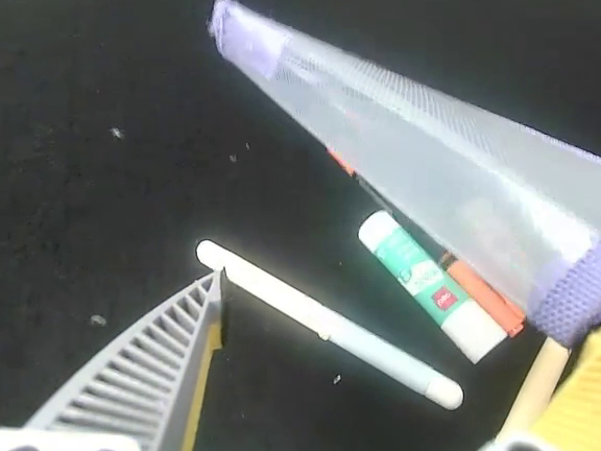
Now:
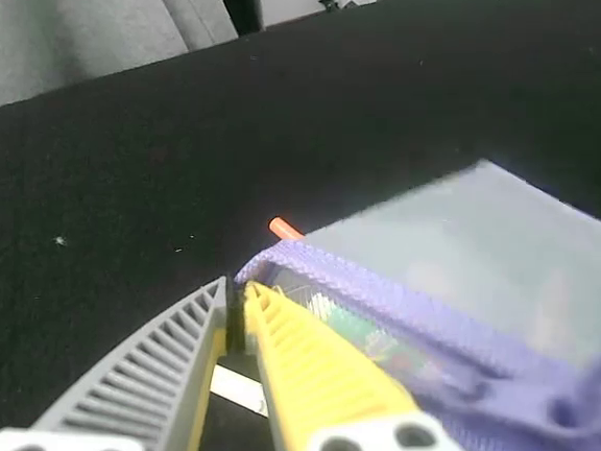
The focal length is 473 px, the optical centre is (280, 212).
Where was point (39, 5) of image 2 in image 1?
out of view
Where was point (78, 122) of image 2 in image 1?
[133, 11]
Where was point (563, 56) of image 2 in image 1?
out of view
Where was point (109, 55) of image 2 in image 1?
out of view
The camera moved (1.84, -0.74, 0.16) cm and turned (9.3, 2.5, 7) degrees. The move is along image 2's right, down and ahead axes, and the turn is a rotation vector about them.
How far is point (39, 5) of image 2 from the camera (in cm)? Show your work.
Match in image 1: out of view, so can't triangulate
Depth ≈ 43.7 cm
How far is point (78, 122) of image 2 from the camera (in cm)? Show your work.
Match in image 1: (133, 11)
Lens distortion: small
Corrected for the turn = (133, 11) rotated by (-9.3, -2.5, -7) degrees = (100, 114)
Parallax in x = 100 - 78 = 22 px
Pixels from centre = 100 - 280 = -180 px
Depth = (focal length * move right - pixels from centre * move ahead) / parallax = (473 * 1.84 - (-180) * 0.16) / 22 = (870.32 - (-28.8)) / 22 = 899.12 / 22 = 40.9 cm
